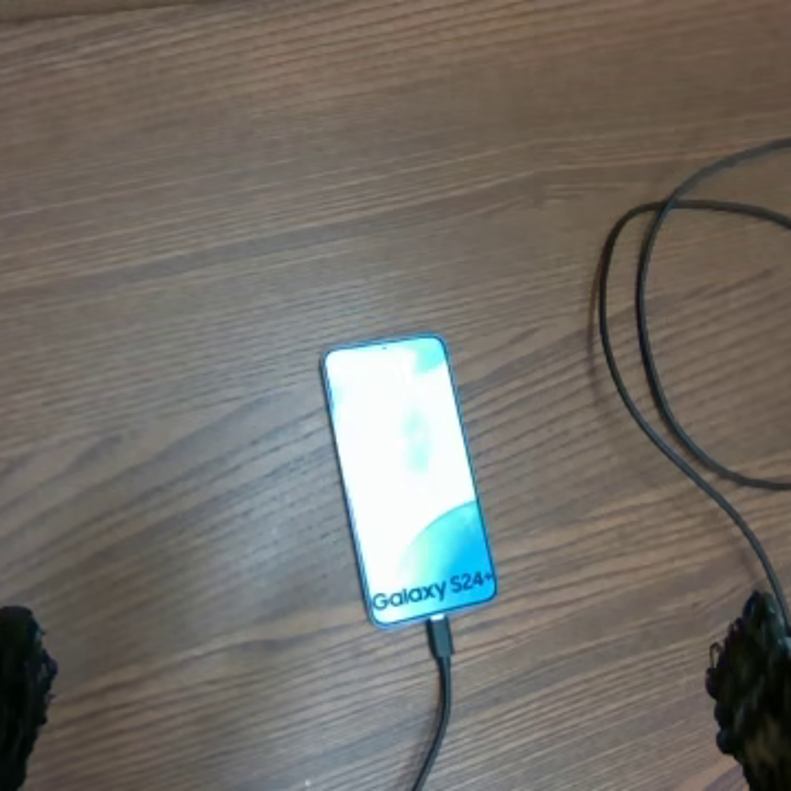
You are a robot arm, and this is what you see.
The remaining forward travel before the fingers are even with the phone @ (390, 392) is 0.302m.
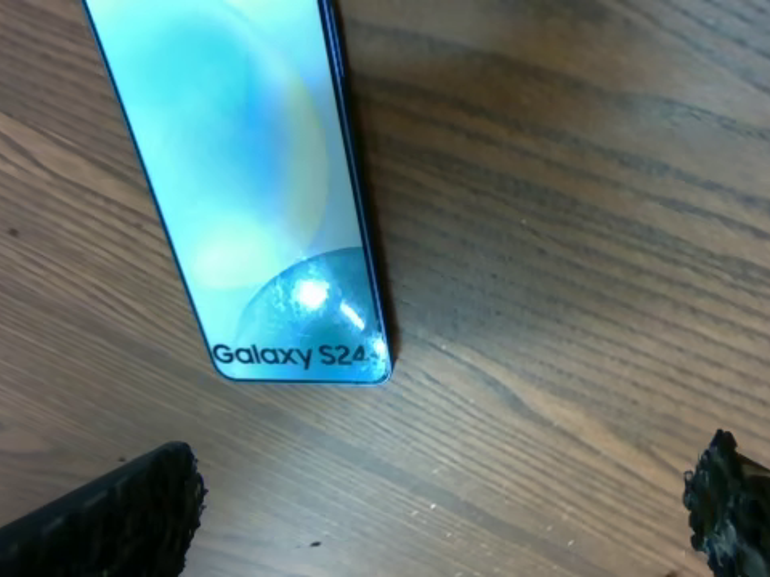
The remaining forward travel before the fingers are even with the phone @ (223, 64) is 0.096m.
